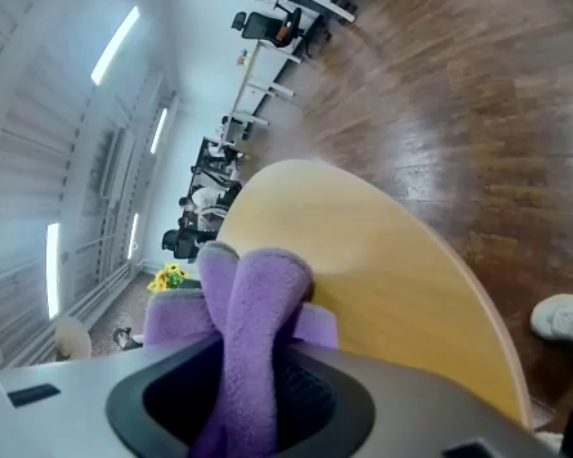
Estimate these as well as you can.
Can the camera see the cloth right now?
yes
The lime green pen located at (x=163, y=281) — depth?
The camera can't see the lime green pen from here.
